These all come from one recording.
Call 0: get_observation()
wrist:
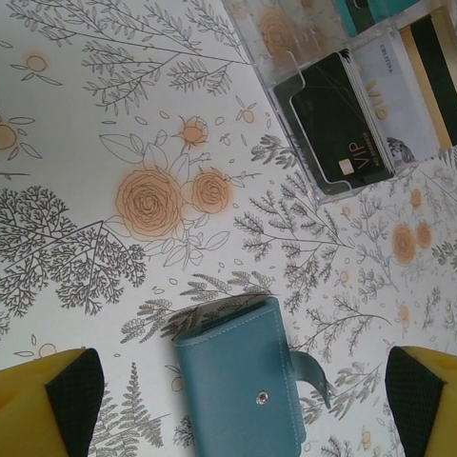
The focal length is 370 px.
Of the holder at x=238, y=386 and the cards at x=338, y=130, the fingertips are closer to the holder.
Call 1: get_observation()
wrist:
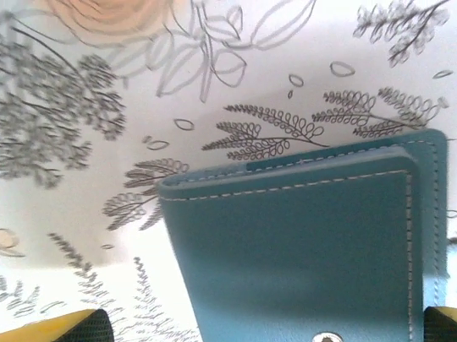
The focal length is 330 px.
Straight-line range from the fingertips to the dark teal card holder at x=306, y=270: 2.1 cm.
